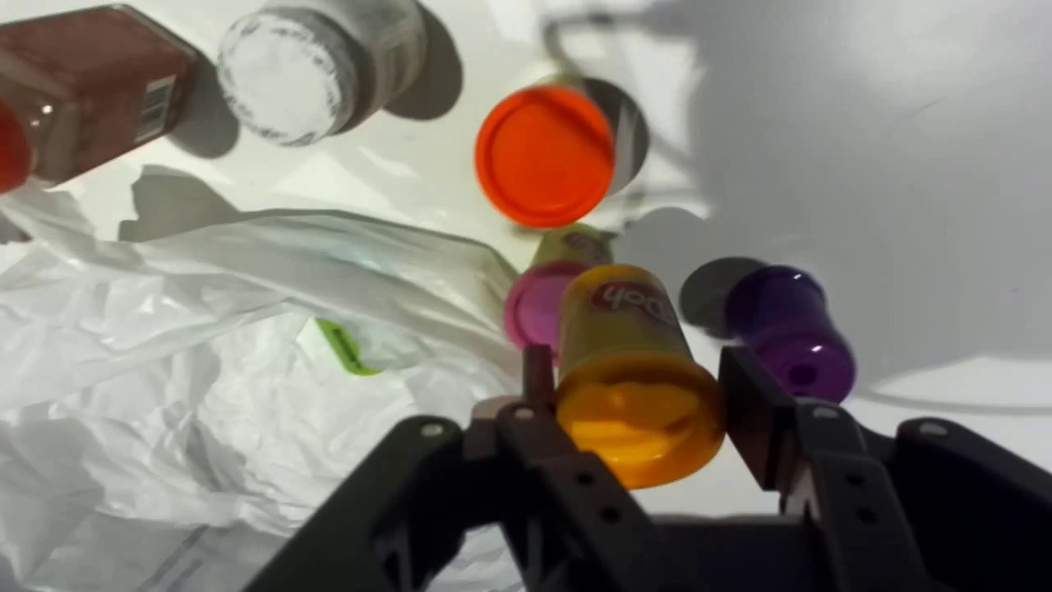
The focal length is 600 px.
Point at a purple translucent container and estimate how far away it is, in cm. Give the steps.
Pixel: (779, 321)
Edge pixels: (745, 276), (851, 388)
Span in the image = sqrt((851 - 745)^2 + (388 - 276)^2) = 154 px
True span ≈ 7.0 cm
Depth = focal length * true span / span in the image = 600 * 7.0 / 154 = 27.3 cm
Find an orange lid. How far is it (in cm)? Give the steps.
Pixel: (546, 138)
Edge pixels: (544, 85), (544, 227)
Span in the image = 227 - 85 = 142 px
True span ≈ 5.1 cm
Depth = focal length * true span / span in the image = 600 * 5.1 / 142 = 21.5 cm
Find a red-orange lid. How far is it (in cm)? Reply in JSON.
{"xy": [16, 153], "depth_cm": 19.8}
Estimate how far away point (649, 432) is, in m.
0.164
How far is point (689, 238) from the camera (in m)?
0.284
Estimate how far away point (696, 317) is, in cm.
30.8
